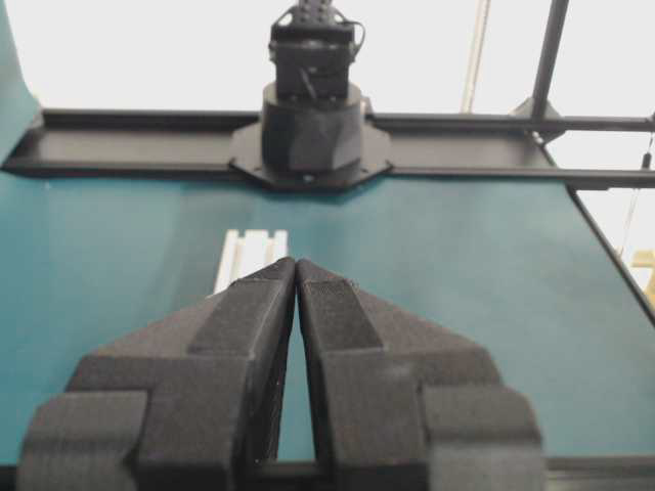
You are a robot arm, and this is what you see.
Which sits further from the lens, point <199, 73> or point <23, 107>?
point <199, 73>

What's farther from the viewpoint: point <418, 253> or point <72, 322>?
point <418, 253>

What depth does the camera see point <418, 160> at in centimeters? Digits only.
92.1

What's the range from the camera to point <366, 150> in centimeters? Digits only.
91.7

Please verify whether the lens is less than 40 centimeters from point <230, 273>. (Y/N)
N

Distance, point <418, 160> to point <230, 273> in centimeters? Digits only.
37.0

